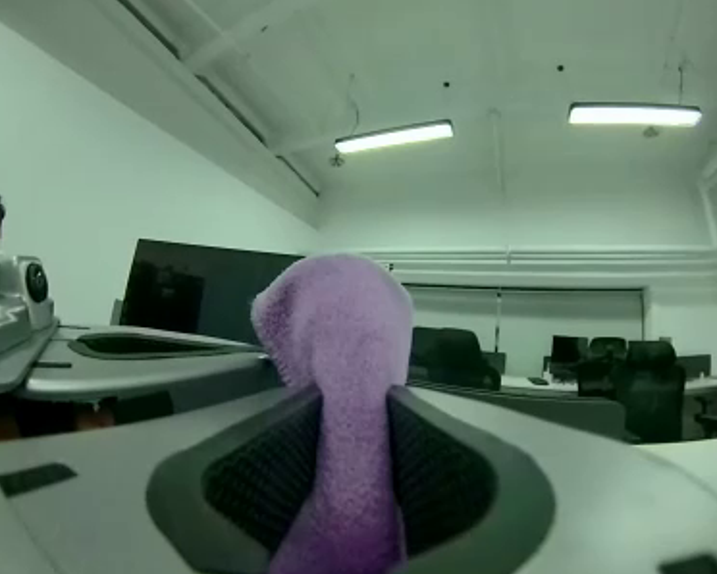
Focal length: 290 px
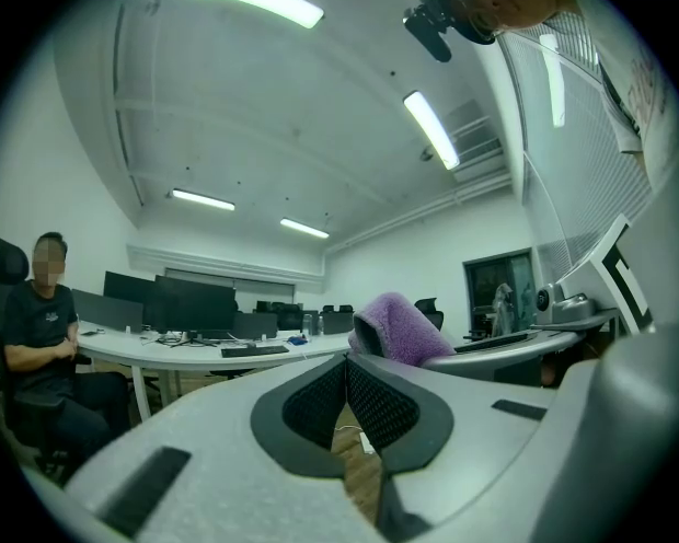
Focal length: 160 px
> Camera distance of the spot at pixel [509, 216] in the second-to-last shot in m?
3.11 m
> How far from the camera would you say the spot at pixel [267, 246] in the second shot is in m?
4.32 m
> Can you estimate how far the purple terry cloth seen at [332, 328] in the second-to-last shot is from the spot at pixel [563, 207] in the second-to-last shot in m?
3.68 m
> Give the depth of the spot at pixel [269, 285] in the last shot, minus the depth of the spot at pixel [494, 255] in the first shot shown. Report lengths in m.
1.67 m
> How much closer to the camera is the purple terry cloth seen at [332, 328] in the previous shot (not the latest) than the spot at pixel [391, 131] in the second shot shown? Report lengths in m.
1.92 m
